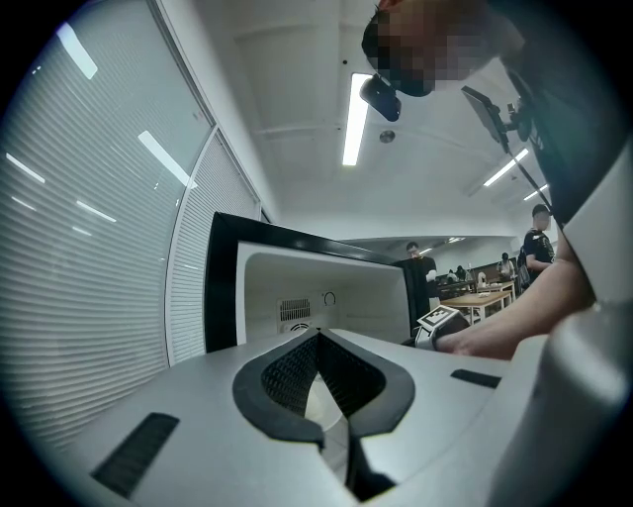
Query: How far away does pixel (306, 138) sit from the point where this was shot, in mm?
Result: 2114
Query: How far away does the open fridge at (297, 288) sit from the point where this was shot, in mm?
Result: 382
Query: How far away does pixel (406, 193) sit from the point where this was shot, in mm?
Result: 3048
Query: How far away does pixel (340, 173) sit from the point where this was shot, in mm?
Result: 2892
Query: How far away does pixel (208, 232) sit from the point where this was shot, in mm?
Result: 869
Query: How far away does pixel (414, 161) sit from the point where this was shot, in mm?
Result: 2545
